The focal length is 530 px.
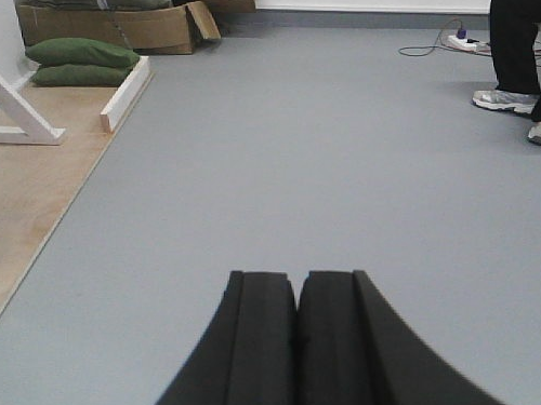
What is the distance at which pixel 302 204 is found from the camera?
1747 mm

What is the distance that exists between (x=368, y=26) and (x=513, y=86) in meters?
1.323

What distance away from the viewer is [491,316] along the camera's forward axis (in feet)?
4.396

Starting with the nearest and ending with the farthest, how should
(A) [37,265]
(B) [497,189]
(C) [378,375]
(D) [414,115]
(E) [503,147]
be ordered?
(C) [378,375] → (A) [37,265] → (B) [497,189] → (E) [503,147] → (D) [414,115]

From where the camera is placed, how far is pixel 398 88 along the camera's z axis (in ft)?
8.389

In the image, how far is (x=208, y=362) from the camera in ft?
0.357

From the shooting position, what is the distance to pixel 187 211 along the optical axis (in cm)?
171.9

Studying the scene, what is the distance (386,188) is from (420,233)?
10.13 inches

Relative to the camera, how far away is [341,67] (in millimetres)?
2789

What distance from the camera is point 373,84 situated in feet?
8.513

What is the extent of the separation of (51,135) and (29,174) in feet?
0.711

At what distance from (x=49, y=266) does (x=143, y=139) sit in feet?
2.445

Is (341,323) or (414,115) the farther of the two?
(414,115)

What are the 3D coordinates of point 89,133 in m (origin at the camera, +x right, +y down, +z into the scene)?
(-0.708, -0.274, 2.133)

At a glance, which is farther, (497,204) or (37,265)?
(497,204)

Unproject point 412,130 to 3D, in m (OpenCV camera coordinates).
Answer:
(0.591, -0.302, 2.190)

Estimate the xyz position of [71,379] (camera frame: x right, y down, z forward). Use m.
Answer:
(-0.425, 0.380, 1.212)

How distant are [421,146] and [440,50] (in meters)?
1.233

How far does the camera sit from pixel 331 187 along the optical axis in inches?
72.07

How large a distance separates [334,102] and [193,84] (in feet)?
2.294

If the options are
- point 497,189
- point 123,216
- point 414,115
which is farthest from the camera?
point 414,115

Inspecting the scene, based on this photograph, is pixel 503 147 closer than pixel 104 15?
Yes

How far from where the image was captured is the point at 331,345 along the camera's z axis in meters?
0.114
